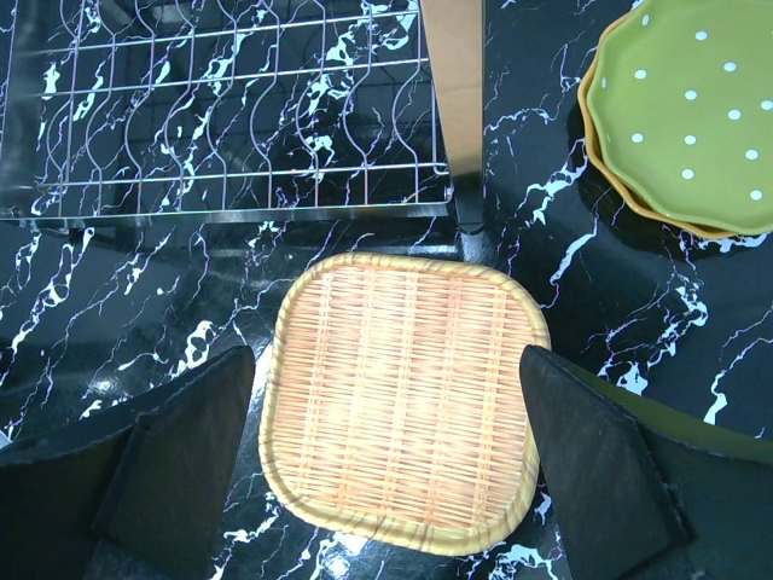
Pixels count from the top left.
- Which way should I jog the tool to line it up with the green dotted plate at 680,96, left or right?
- right
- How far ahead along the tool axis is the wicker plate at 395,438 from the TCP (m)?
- 0.06 m
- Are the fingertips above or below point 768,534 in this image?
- above
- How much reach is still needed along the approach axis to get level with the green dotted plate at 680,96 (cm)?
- 24 cm
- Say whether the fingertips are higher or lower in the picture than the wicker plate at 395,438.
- higher
